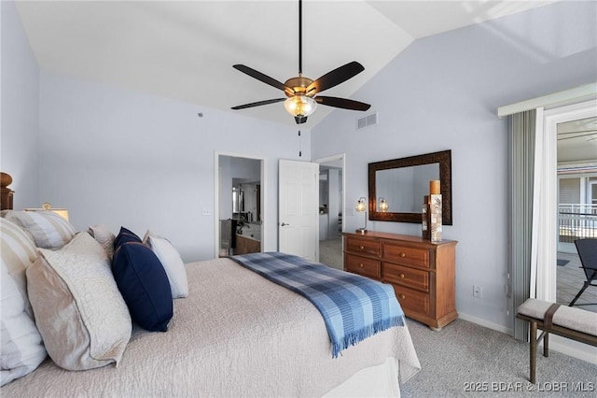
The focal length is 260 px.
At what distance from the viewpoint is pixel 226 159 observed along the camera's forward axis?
6.62 m

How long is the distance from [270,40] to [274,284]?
2.62m

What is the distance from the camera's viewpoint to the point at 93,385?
0.81 m

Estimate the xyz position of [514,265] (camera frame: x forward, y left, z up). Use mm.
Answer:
(2422, -2030, -627)

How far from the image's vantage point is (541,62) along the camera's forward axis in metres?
2.34

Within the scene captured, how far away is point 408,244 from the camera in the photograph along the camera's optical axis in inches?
110

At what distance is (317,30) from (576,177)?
9.31 feet

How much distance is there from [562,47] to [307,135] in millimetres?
3540

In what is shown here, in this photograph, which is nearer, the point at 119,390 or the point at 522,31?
the point at 119,390

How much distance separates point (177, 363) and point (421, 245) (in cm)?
245

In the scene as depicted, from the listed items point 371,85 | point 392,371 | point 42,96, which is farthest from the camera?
point 371,85

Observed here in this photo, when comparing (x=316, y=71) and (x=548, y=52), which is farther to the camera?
(x=316, y=71)

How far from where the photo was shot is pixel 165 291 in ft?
3.86

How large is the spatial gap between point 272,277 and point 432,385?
4.49ft

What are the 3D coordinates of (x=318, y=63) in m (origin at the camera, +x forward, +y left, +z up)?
(3.31, -0.26, 1.73)

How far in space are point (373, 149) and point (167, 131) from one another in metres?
2.97

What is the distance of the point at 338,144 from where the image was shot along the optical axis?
4402 mm

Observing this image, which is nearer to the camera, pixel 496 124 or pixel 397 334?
pixel 397 334

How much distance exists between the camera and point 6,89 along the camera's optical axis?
177cm

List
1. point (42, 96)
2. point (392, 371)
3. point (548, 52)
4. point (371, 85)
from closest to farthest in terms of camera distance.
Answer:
point (392, 371) → point (548, 52) → point (42, 96) → point (371, 85)

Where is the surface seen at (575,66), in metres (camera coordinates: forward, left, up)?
(2.17, -2.33, 1.11)

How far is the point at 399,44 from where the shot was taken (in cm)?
328

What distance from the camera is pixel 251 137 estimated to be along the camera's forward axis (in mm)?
4395
